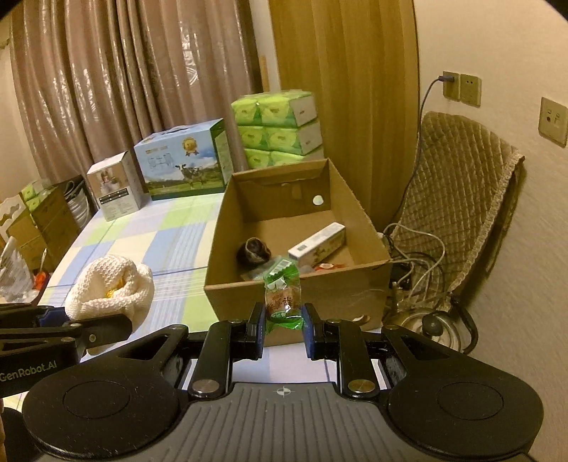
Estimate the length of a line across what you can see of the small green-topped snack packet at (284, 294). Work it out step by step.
Physical span ≈ 2.1 cm
Edge pixels: (264, 296), (301, 293)
Span in pixels = √((301 - 264)² + (296 - 293)²) = 37 px
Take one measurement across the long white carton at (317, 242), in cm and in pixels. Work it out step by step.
Physical span ≈ 4.9 cm
Edge pixels: (312, 235), (326, 257)
Span in pixels = √((326 - 312)² + (257 - 235)²) = 26 px
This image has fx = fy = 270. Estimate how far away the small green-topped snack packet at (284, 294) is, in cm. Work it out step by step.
Depth = focal length × physical span / span in pixels = 270 × 2.1 / 37 = 15.3 cm
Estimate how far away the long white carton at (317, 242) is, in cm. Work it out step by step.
Depth = focal length × physical span / span in pixels = 270 × 4.9 / 26 = 50.9 cm
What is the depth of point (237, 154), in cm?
91.3
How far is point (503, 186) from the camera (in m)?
0.45
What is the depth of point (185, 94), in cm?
136.5
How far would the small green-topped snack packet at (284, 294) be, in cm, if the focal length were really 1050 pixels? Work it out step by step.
Depth = focal length × physical span / span in pixels = 1050 × 2.1 / 37 = 59.6 cm
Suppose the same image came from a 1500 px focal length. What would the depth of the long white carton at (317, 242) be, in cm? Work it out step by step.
Depth = focal length × physical span / span in pixels = 1500 × 4.9 / 26 = 282.7 cm
